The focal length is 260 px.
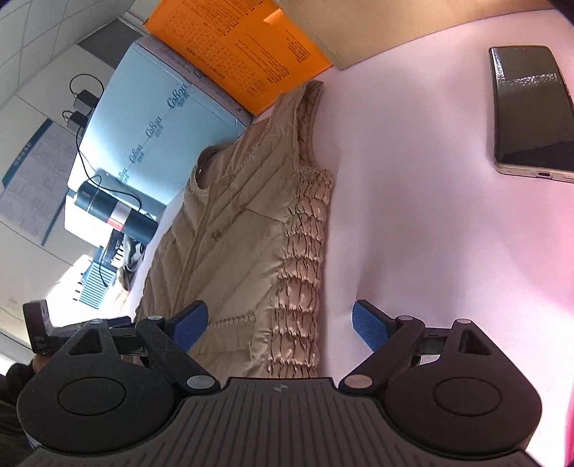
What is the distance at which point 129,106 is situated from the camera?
41.2 cm

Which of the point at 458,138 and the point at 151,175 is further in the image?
the point at 151,175

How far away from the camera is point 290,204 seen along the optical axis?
8.54 inches

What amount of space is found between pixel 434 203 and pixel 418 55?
0.22 metres

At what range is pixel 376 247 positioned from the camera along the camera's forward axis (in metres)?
0.17

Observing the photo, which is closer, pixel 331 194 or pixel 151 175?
pixel 331 194

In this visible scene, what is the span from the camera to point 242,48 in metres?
0.36

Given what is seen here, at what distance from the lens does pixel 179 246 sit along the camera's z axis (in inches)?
13.98

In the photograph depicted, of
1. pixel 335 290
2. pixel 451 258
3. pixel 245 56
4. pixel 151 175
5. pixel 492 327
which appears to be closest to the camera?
pixel 492 327

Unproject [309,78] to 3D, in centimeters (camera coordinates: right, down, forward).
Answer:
(5.1, -26.9, 39.4)

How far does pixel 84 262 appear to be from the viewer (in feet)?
6.66

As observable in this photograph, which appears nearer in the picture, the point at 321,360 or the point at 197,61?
the point at 321,360

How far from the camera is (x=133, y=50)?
12.72 inches

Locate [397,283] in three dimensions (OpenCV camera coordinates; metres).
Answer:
(0.070, 0.027, 0.146)

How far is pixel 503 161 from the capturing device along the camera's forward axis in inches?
4.51

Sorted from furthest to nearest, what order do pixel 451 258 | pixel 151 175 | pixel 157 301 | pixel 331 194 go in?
1. pixel 151 175
2. pixel 157 301
3. pixel 331 194
4. pixel 451 258

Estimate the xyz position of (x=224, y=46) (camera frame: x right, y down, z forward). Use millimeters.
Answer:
(-91, -319, 355)

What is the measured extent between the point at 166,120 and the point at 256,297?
1.375ft

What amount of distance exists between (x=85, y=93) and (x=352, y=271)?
28.34 inches

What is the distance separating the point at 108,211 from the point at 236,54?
44.0cm

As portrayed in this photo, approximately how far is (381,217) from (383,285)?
50 millimetres

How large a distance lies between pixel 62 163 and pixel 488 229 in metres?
3.10

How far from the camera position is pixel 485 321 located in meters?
0.10
